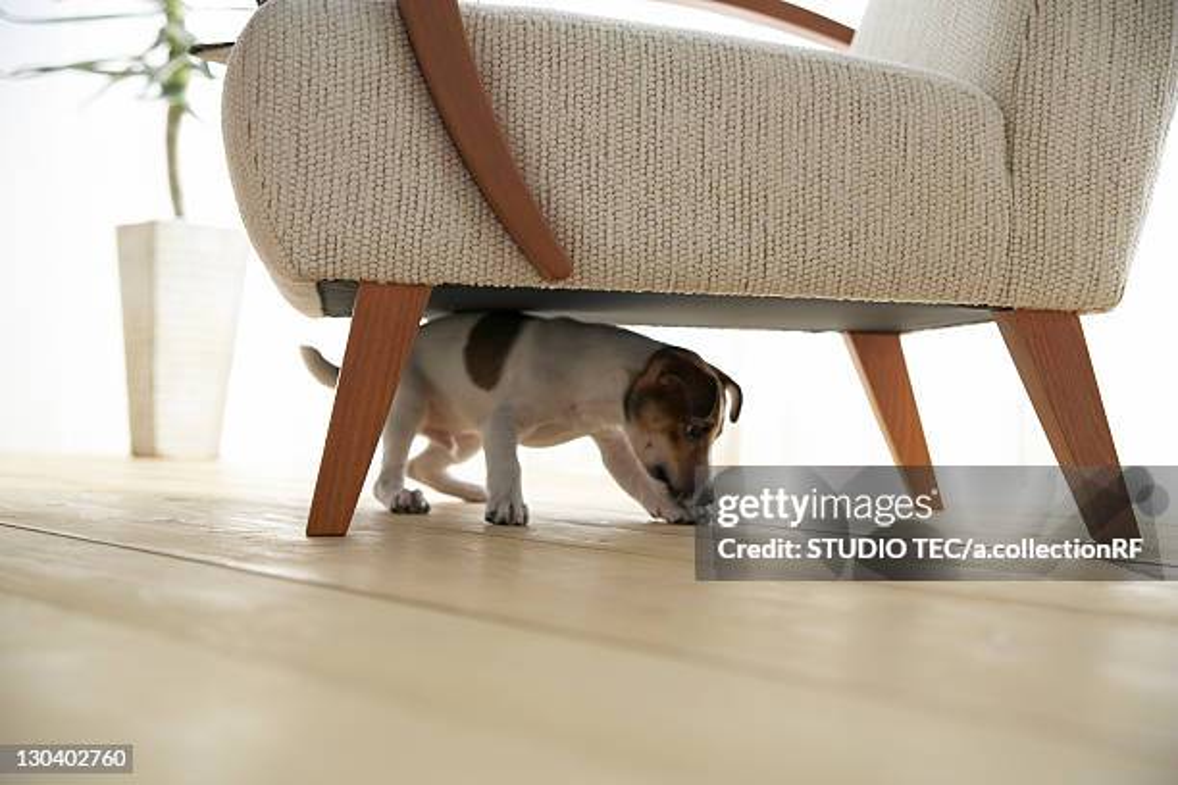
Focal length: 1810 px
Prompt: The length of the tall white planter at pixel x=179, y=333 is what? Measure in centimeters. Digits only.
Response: 37

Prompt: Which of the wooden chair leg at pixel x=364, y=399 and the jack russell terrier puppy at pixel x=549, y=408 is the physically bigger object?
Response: jack russell terrier puppy

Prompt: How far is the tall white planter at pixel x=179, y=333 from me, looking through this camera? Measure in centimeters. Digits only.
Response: 281

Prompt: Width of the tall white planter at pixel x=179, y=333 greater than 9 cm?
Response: yes

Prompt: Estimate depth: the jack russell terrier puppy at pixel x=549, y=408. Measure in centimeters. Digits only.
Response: 159

